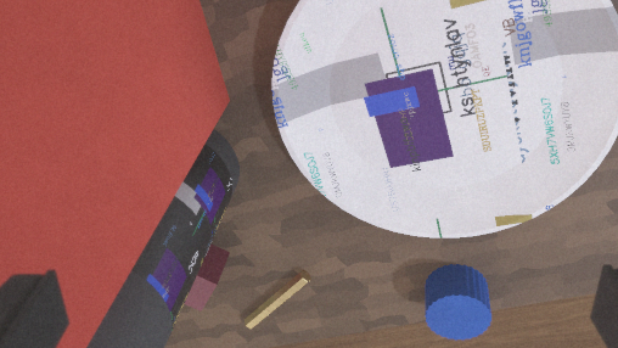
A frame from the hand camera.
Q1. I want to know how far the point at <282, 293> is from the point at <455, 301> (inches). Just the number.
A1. 4

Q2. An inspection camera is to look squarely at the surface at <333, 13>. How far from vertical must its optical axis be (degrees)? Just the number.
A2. 20

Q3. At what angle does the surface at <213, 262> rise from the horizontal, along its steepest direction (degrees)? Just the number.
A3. 90

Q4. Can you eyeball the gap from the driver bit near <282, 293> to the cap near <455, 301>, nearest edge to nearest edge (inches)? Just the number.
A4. 3

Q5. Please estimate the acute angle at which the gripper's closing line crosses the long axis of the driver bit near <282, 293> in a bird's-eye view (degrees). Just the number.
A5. 51

